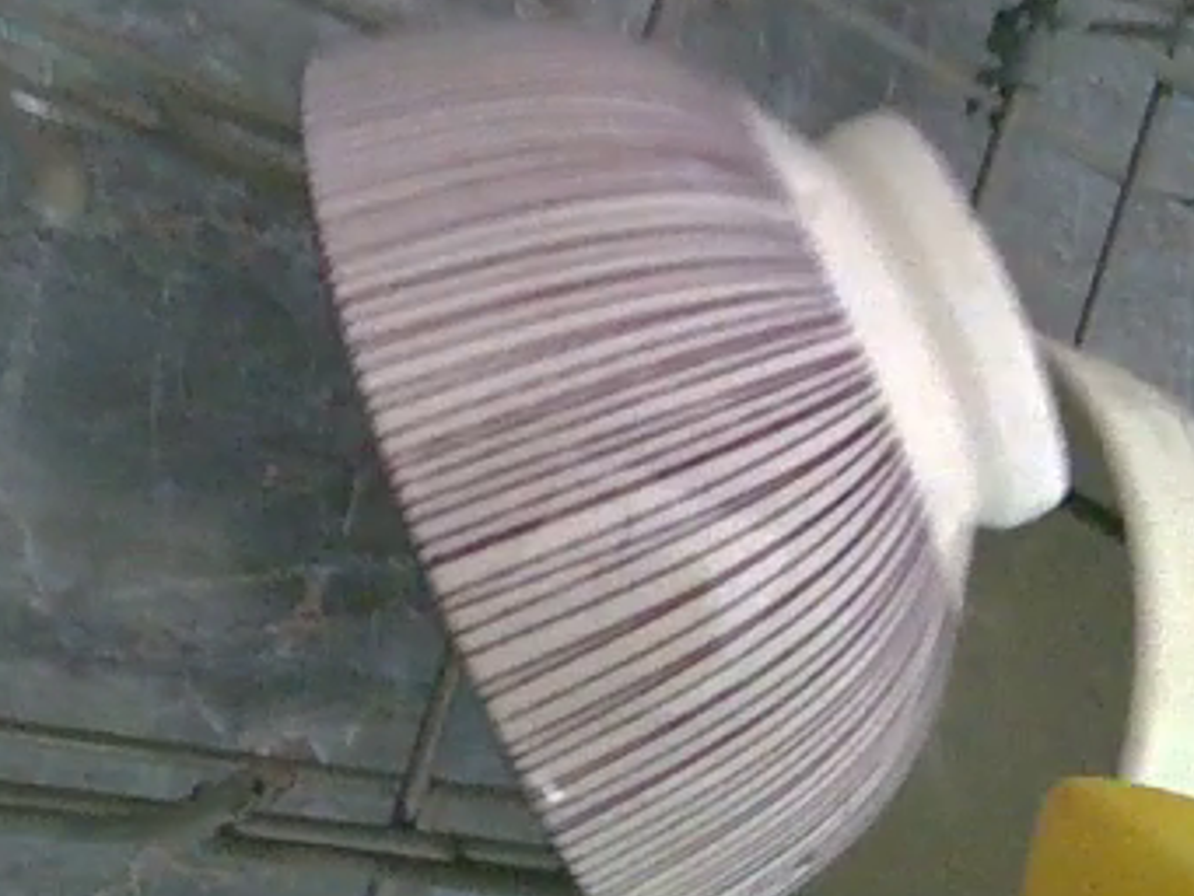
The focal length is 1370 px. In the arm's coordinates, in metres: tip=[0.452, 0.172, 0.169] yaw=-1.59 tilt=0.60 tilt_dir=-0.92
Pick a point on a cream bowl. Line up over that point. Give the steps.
Cream bowl: pixel (1185, 659)
Going straight down, the gripper lands at: (15, 466)
Error right in the picture: about 0.121 m
Error up in the picture: about -0.015 m
Picture right, in the arm's axes = (cos(yaw), sin(yaw)) = (cos(-1.59), sin(-1.59)) = (-0.019, -1.000)
Picture up, in the arm's axes = (-sin(yaw), cos(yaw)) = (1.000, -0.019)
Move = error right * picture right + error up * picture up = 0.121 * (-0.019, -1.000) + (-0.015) * (1.000, -0.019) = (-0.017, -0.121) m
Goal = tip + move = (0.452, 0.172) + (-0.017, -0.121) = (0.435, 0.051) m
Distance to move = sqrt((-0.017)^2 + (-0.121)^2) = 0.122 m
Lined up already (within 0.02 m)? 0.122 >= 0.02, so no
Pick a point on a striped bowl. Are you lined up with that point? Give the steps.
Striped bowl: pixel (660, 554)
Going straight down, the gripper lands at: (15, 466)
Error right in the picture: about 0.028 m
Error up in the picture: about 0.014 m (measured in the arm's xy plane; from this camera angle, the point appears below the landing spot)
Picture right, in the arm's axes = (cos(yaw), sin(yaw)) = (cos(-1.59), sin(-1.59)) = (-0.019, -1.000)
Picture up, in the arm's axes = (-sin(yaw), cos(yaw)) = (1.000, -0.019)
Move = error right * picture right + error up * picture up = 0.028 * (-0.019, -1.000) + 0.014 * (1.000, -0.019) = (0.013, -0.028) m
Goal = tip + move = (0.452, 0.172) + (0.013, -0.028) = (0.465, 0.144) m
Distance to move = sqrt(0.013^2 + (-0.028)^2) = 0.031 m
Lined up (within 0.02 m)? 0.031 >= 0.02, so no
